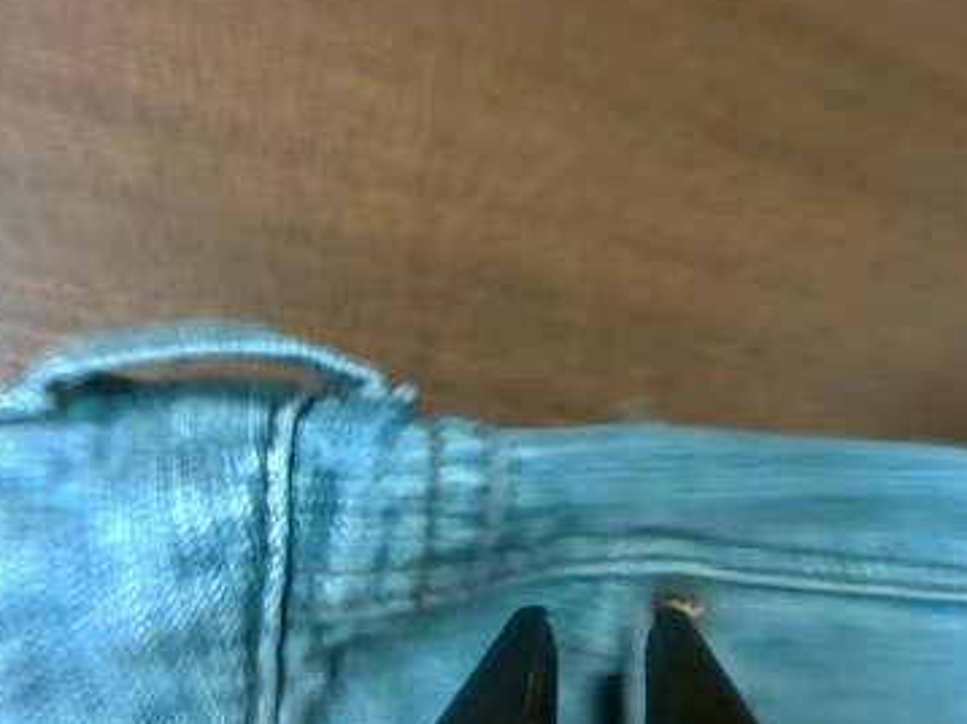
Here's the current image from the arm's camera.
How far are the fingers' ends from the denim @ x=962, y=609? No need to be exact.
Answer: 14 centimetres
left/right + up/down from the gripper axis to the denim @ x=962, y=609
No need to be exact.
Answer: right by 8 centimetres, down by 7 centimetres
